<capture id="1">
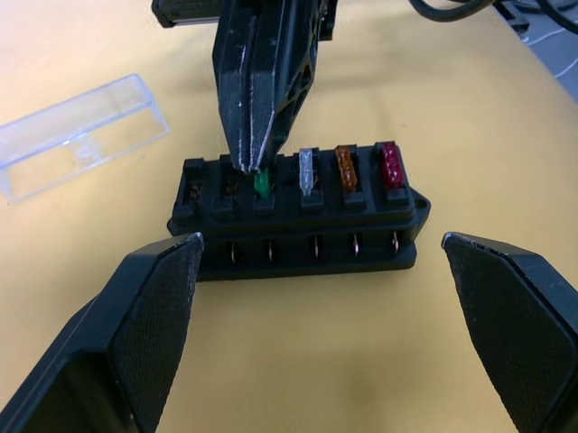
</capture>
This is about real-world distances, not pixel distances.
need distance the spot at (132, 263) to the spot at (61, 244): approx 4.7 inches
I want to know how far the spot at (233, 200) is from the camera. Roughly 5.1 inches.
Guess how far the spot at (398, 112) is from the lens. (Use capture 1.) Its depth is about 7.6 inches.
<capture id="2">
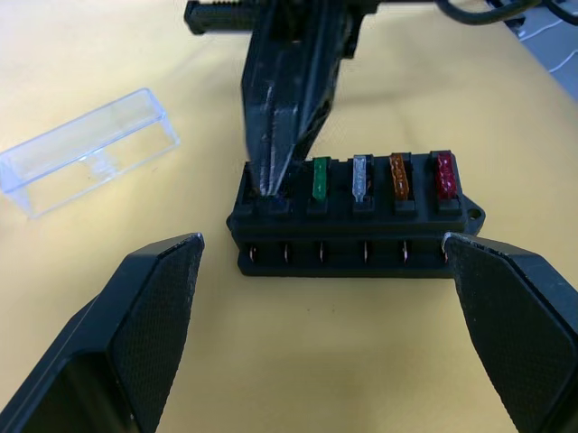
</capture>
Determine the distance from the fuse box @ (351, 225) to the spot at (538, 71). About 6.9 inches.
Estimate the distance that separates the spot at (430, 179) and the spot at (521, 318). I'd say 3.3 inches.
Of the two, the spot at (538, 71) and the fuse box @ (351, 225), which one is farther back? It's the spot at (538, 71).
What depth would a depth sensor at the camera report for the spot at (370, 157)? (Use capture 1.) That's 5.5 inches.
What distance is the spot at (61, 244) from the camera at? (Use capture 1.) Close to 6.5 inches.
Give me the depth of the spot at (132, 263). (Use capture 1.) 2.9 inches from the camera.
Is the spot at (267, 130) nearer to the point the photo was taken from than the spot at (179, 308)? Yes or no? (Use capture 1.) no
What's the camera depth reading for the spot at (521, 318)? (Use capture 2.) I'd estimate 2.7 inches.
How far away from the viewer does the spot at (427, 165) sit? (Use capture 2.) It's roughly 5.8 inches from the lens.
